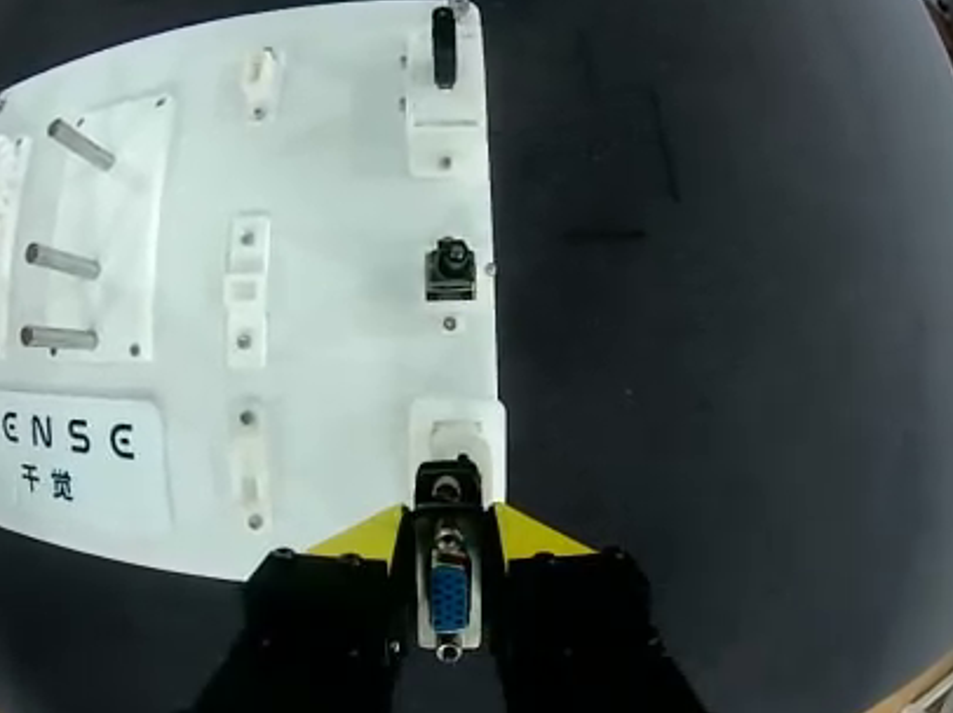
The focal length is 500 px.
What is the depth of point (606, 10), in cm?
20.6
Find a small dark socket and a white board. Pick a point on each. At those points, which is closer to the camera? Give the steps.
Small dark socket: at (444, 273), depth: about 16.2 cm
White board: at (334, 134), depth: about 18.4 cm
Comparison: 16.2 < 18.4
Answer: small dark socket
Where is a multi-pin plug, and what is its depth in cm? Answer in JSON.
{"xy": [444, 596], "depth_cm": 9.8}
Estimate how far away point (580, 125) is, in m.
0.201
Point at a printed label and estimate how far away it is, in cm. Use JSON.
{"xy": [55, 439], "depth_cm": 16.5}
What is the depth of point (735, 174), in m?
0.206
